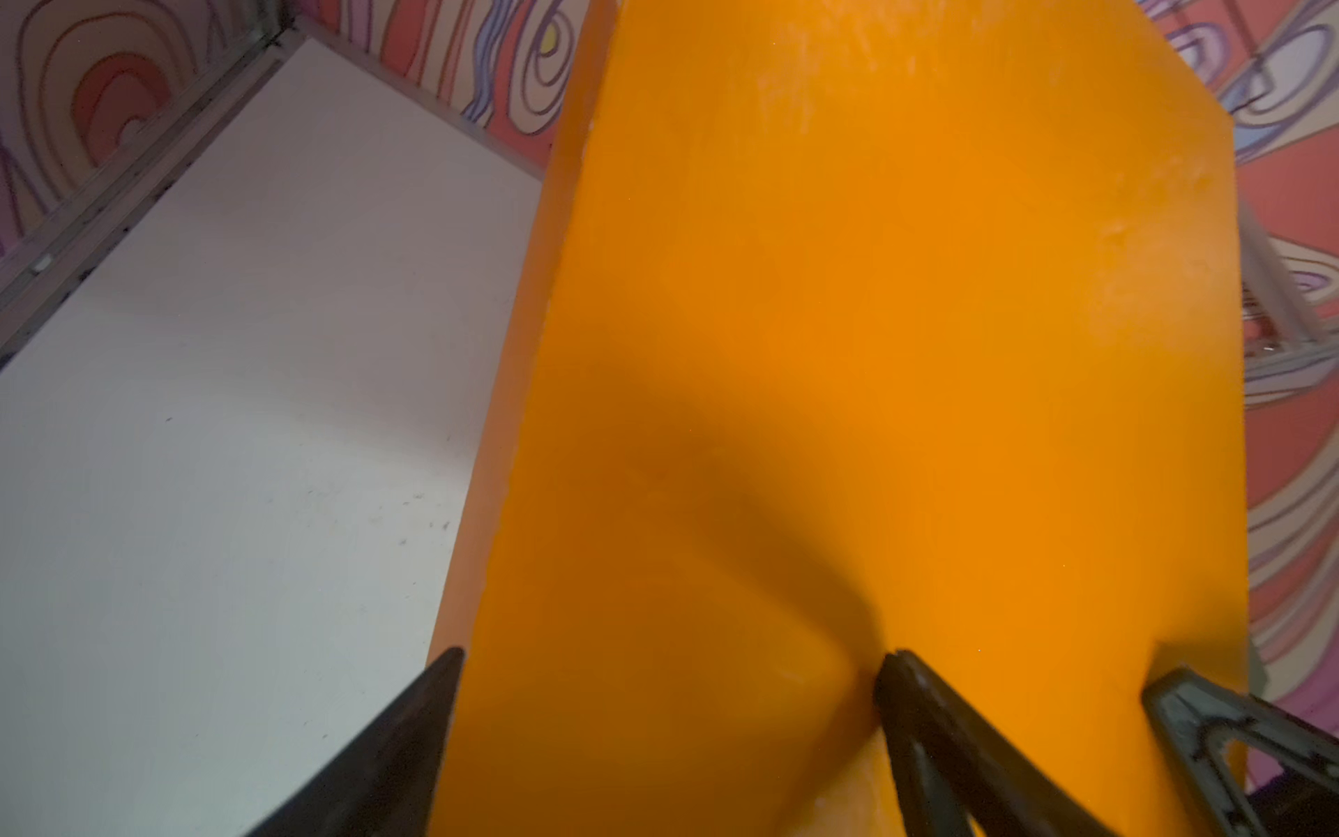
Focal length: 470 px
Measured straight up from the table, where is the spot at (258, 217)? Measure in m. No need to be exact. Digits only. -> 0.00
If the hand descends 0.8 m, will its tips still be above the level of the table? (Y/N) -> N.
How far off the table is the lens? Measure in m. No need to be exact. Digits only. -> 0.48
